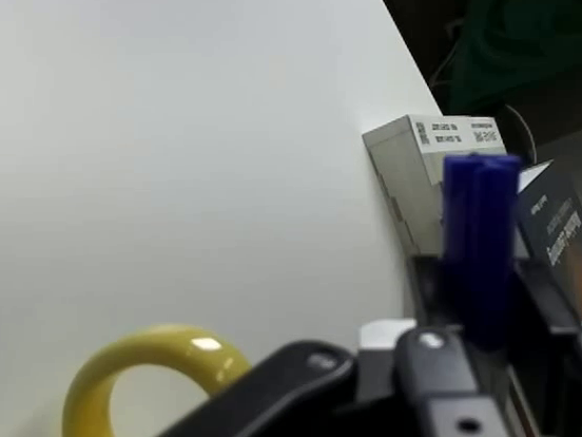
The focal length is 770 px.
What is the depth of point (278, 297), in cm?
34.7
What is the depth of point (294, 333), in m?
0.349
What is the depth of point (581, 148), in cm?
291.9
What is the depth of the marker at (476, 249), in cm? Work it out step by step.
True span ≈ 1.3 cm
Opposite edges: (444, 248), (512, 252)
Apparent span = √((512 - 444)² + (252 - 248)²) = 68 px
Depth = focal length × true span / apparent span = 770 × 1.3 / 68 = 14.7 cm
